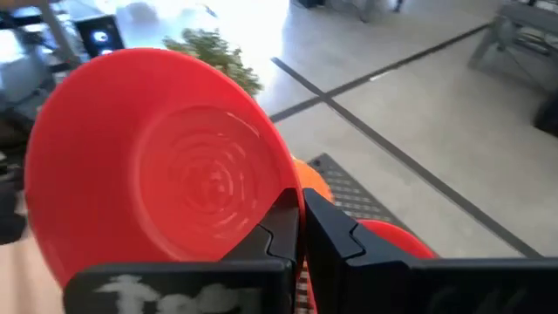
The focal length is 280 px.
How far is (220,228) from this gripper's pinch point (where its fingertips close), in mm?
68

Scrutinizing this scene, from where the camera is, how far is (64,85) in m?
0.120

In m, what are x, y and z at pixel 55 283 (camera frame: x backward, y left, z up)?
(-0.391, 0.310, -0.177)

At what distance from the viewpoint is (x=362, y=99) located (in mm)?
2139

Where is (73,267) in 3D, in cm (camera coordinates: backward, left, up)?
(-13.5, 9.8, -5.3)

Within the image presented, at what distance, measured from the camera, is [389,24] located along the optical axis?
10.009ft

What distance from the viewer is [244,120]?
14.0cm

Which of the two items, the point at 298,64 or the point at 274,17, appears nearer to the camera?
the point at 298,64

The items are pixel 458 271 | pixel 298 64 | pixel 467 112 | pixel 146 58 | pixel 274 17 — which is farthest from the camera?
pixel 274 17

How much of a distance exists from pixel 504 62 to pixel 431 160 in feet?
5.554

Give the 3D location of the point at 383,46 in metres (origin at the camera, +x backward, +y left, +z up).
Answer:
(-2.715, -1.010, 1.047)

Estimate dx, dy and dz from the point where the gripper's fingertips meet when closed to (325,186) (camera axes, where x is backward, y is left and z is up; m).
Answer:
(-0.184, -0.038, -0.013)

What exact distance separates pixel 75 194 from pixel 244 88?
36.8 cm

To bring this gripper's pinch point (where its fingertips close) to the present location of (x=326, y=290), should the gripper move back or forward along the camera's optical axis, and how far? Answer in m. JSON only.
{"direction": "back", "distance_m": 0.035}

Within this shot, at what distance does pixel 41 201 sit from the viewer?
0.436ft

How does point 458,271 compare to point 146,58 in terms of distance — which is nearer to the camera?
point 458,271

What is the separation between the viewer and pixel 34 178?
5.09 inches

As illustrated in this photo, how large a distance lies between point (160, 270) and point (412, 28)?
358.8 centimetres

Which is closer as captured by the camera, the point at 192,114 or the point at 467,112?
the point at 192,114

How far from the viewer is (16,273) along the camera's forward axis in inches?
15.63

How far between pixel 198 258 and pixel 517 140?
2.430 meters

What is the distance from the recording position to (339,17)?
3.128 m

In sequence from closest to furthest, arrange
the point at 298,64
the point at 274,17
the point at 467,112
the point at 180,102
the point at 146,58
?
the point at 146,58, the point at 180,102, the point at 467,112, the point at 298,64, the point at 274,17

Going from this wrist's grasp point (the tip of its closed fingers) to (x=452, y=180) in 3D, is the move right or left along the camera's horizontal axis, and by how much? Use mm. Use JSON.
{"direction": "right", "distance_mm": 1016}

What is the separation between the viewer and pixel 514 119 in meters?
2.058

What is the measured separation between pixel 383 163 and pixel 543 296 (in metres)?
1.783

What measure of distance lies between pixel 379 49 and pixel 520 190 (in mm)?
1656
